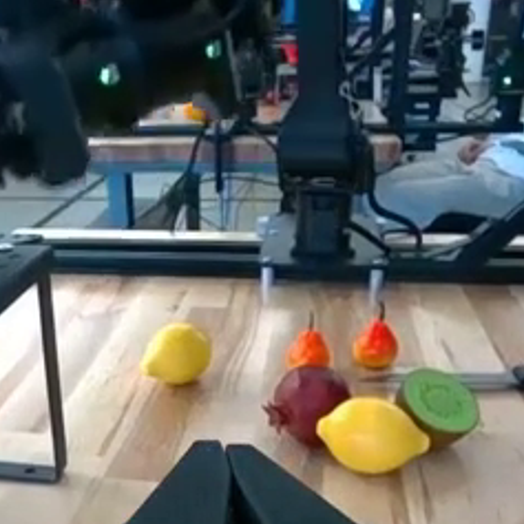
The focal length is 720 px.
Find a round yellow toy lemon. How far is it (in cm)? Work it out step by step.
Location: (370, 434)
Edges: (348, 401), (395, 468)
Size in the image = √((395 − 348)² + (468 − 401)²) = 82 px
Actual size ≈ 4.5 cm
Distance from the camera = focal length × actual size / size in the image = 720 × 4.5 / 82 = 39.5 cm
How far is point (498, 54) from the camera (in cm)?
213.1
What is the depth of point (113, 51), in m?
0.340
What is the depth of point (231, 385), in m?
0.525
